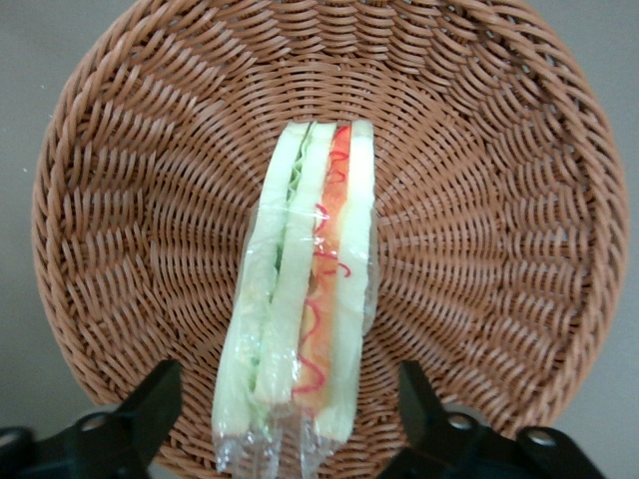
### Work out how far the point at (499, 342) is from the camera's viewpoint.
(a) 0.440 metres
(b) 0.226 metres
b

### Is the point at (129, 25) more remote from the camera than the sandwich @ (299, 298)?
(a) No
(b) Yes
b

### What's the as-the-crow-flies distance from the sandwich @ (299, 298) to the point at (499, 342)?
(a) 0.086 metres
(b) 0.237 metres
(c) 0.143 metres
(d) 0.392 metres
c

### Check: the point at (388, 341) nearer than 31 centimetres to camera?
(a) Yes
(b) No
a

